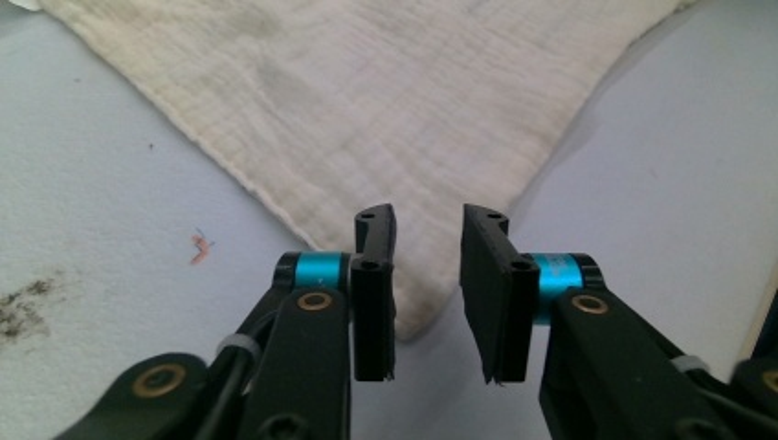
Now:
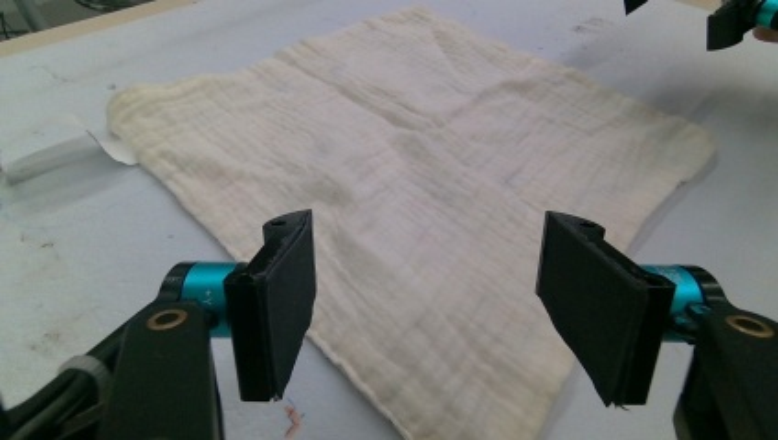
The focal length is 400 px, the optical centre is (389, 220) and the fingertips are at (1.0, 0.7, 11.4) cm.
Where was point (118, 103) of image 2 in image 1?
out of view
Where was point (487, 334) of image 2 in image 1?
[428, 158]
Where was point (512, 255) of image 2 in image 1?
[468, 81]
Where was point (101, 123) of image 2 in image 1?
out of view
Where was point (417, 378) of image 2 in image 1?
[338, 198]
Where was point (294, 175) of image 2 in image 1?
[220, 10]
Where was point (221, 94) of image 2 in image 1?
out of view
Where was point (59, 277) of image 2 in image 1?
out of view
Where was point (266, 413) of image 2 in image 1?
[172, 242]
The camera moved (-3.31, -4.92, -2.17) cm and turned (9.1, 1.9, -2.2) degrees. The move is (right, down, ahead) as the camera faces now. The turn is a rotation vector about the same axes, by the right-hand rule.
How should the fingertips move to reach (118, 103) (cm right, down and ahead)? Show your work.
Same point in image 1: out of view, so can't triangulate
Depth: about 25.6 cm
Right of the camera: about -17.6 cm
Down from the camera: about -7.6 cm
Offset = (right, down, depth) - fingertips = (-17.6, -7.6, 25.6) - (1.0, 0.7, 11.4) = (-18.6, -8.3, 14.2) cm
Between the fingers? no
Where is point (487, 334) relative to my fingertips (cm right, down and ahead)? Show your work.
Same point in image 1: (428, 158)
Lens distortion: small
With the camera's turn undone = (428, 158) rotated by (-9.1, -1.9, 2.2) degrees = (415, 223)
Shift in y = 223 - 334 = -111 px
Pixels from centre = 223 - 220 = 3 px
Depth = (focal length * move down - pixels from centre * move ahead) / shift = (400 * (-4.92) - 3 * (-2.17)) / (-111) = (-1968 - (-6.51)) / (-111) = -1961.49 / (-111) = 17.7 cm
Right of the camera = (x - centre x) * depth / focal length = (487 - 389) * 17.7 / 400 = 4.3 cm
Down from the camera = (y - centre y) * depth / focal length = (334 - 220) * 17.7 / 400 = 5.0 cm
Offset = (right, down, depth) - fingertips = (4.3, 5.0, 17.7) - (1.0, 0.7, 11.4) = (3.3, 4.3, 6.3) cm
Between the fingers? no
